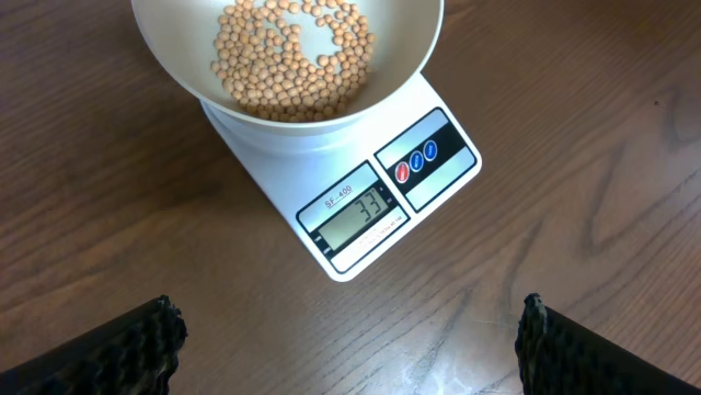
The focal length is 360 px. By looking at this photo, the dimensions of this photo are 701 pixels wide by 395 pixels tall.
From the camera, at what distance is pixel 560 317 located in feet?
0.27

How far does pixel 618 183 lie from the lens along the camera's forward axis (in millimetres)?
312

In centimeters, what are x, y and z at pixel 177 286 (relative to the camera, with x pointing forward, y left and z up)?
(25.1, 12.5, -6.3)

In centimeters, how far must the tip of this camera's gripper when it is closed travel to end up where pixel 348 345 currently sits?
18.0

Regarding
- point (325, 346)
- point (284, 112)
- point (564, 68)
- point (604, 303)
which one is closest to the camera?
point (284, 112)

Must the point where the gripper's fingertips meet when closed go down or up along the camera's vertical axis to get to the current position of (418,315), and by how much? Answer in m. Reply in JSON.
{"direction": "down", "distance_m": 0.055}

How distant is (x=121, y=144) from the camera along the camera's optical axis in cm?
26.2

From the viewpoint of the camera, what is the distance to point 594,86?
327 millimetres

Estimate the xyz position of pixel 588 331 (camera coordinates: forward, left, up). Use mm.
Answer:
(76, -51, -29)

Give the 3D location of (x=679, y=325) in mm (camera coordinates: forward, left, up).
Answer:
(297, -275, -107)

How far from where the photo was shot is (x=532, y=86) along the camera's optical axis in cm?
31.8

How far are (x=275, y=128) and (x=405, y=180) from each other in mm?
120

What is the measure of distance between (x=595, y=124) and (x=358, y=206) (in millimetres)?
235

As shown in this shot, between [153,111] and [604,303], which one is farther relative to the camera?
[604,303]

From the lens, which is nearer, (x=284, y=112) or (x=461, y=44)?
(x=284, y=112)

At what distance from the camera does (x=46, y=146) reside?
25.5cm

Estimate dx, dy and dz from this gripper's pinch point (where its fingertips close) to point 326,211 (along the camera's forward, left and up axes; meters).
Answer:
(0.160, 0.018, 0.024)

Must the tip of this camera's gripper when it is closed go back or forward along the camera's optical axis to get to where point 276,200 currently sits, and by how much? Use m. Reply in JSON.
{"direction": "forward", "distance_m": 0.154}

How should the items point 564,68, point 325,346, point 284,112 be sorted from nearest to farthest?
point 284,112 < point 325,346 < point 564,68

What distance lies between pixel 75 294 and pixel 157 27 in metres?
0.19

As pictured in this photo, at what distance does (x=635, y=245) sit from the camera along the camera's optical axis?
0.30 meters

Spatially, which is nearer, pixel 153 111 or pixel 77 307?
pixel 77 307

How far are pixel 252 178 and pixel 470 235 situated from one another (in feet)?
0.57

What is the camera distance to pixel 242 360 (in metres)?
0.25

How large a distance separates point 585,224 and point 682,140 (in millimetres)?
136

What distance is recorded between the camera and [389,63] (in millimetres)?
243

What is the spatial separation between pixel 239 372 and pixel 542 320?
0.732 feet
